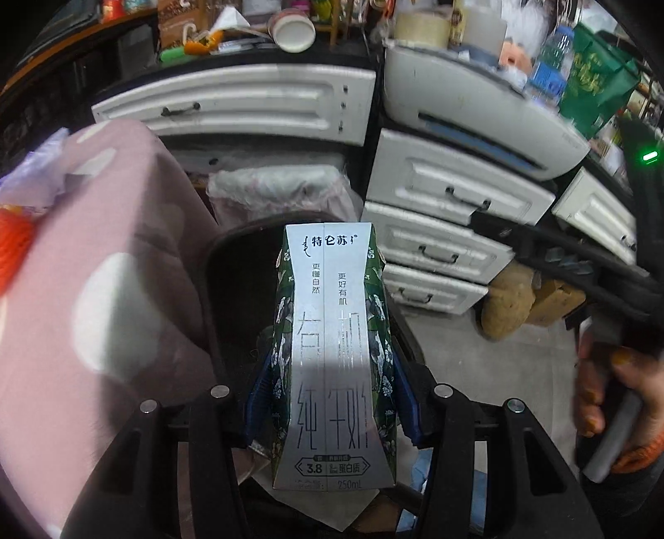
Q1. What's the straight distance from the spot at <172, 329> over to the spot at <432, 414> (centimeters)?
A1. 15.6 cm

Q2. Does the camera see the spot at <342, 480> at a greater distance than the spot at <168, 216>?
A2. no

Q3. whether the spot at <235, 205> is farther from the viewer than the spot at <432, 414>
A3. yes

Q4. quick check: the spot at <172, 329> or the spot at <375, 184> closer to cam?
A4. the spot at <172, 329>

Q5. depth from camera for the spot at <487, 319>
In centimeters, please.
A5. 80.3 cm

